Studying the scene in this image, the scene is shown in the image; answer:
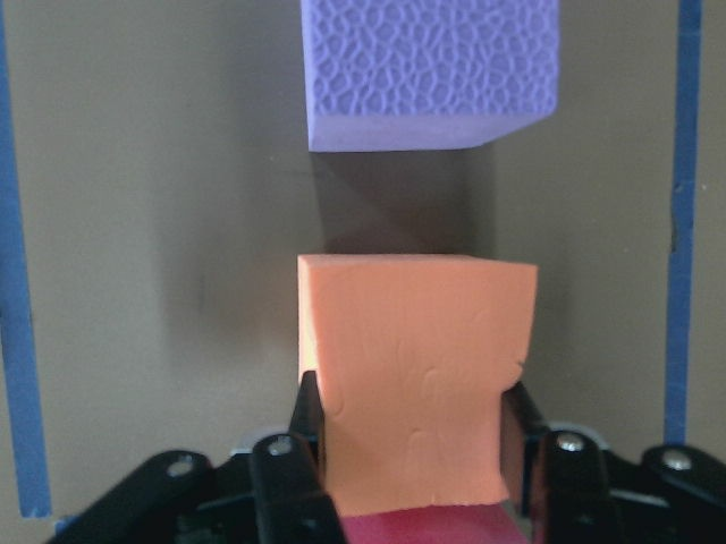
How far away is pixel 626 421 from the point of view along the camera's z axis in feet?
0.700

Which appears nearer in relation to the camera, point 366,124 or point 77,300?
point 366,124

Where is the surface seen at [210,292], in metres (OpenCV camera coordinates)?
(-0.056, 0.008, 0.182)

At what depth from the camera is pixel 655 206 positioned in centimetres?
20.5

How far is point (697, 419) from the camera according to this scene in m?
0.218

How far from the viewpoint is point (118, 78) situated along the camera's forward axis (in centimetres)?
17.1

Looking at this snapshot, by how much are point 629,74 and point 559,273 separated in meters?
0.079

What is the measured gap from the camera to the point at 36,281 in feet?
0.569

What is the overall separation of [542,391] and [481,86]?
12.9 centimetres

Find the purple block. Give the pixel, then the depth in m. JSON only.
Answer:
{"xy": [431, 75], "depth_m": 0.122}

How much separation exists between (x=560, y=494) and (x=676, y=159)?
0.543 feet

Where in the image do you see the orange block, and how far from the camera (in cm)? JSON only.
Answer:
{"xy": [414, 374], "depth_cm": 13.4}

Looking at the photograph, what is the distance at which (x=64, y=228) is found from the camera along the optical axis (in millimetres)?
173

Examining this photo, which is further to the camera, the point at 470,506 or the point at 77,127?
the point at 77,127

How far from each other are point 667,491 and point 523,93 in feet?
0.294

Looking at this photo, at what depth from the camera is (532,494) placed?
11.7cm

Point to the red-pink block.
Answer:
[431, 528]

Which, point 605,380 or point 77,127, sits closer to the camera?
point 77,127

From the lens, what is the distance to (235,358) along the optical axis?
0.186m

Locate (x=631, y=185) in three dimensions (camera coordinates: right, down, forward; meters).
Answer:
(0.099, -0.033, 0.202)
